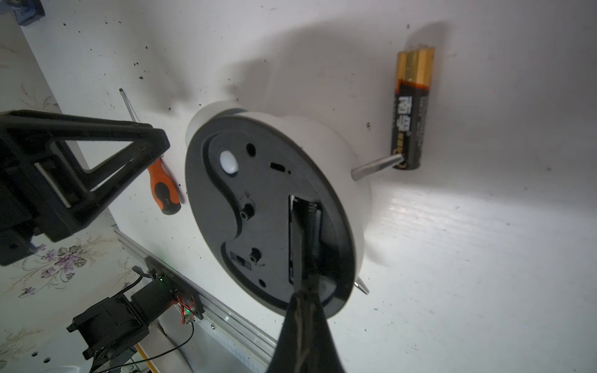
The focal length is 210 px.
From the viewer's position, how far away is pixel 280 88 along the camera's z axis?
13.7cm

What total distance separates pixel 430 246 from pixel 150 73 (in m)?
0.281

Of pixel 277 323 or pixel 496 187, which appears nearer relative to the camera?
pixel 496 187

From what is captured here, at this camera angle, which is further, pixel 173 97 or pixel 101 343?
pixel 101 343

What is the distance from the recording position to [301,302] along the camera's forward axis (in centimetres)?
8.5

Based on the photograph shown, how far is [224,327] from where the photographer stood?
0.373 m

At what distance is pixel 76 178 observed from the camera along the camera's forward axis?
13.3cm

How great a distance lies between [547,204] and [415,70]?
0.077m

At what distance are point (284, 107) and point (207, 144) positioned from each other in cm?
6.1

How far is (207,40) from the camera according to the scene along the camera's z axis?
15.5cm

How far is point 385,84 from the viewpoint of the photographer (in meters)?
0.104

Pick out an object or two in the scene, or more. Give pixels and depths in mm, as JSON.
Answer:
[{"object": "alarm", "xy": [258, 193], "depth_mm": 92}, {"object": "battery", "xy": [410, 109], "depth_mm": 91}]

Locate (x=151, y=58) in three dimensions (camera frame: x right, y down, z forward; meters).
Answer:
(-0.144, -0.114, 0.203)

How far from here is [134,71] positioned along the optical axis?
228mm

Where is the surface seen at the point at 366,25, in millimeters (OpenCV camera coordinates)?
(31, -71, 99)

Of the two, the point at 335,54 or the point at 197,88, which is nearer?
the point at 335,54

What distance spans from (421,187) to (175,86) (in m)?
0.221

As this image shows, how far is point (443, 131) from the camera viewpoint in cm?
9.8
